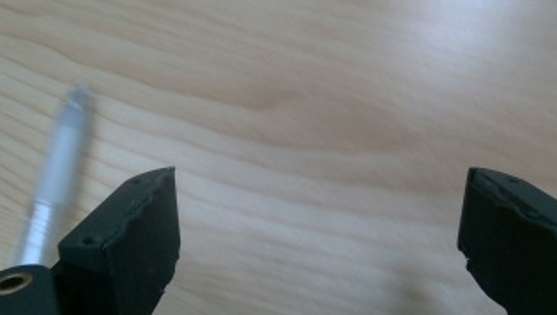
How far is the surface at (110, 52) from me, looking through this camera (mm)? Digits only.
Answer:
174
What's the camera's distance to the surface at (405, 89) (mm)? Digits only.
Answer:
158
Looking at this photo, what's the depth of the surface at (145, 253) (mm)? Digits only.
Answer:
78
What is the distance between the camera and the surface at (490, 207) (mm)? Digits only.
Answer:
81
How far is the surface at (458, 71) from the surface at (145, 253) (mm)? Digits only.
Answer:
145
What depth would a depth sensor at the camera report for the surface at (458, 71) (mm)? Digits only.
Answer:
162
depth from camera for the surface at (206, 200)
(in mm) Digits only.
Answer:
137
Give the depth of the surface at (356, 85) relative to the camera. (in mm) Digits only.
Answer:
160
